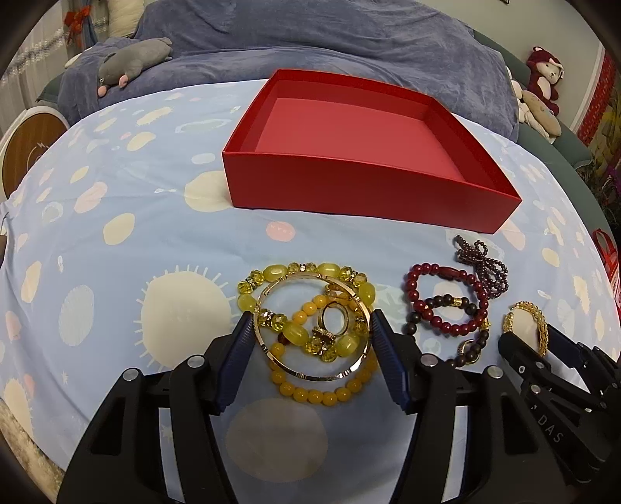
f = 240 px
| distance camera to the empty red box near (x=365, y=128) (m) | 0.266 |
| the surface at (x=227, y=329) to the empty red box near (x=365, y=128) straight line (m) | 0.270 |
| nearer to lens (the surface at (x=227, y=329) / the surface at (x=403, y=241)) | surface at (x=227, y=329) |
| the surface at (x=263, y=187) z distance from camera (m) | 0.153 |
